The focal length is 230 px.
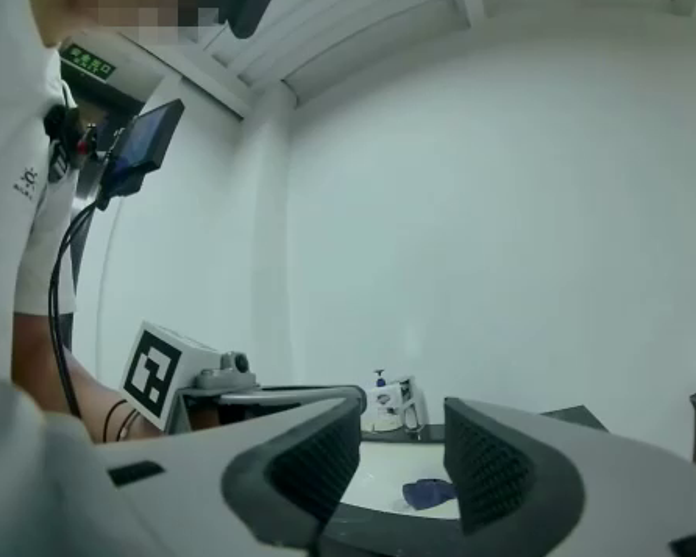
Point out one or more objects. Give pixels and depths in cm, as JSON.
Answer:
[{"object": "dark blue cloth", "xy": [428, 493], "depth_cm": 43.3}]

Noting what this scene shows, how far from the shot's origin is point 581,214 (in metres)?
0.514

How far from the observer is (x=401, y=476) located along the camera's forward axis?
0.556m

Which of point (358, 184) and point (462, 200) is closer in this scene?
point (462, 200)

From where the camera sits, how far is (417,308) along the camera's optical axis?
0.783 m

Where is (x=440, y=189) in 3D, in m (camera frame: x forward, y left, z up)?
(0.821, -0.344, 0.346)

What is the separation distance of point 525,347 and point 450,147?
0.811 meters

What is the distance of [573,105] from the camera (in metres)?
0.554

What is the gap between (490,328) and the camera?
628 millimetres

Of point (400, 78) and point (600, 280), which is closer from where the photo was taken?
point (600, 280)

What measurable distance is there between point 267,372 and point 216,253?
73.9cm

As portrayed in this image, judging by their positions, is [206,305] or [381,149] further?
[206,305]

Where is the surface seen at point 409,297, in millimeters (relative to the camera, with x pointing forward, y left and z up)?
(809, -216, -66)

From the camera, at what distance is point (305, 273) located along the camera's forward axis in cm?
113.1

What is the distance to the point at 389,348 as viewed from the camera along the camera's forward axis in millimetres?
813

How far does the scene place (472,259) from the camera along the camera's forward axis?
705 millimetres

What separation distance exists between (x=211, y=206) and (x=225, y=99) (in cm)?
91.8

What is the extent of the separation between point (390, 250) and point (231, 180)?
116.0cm
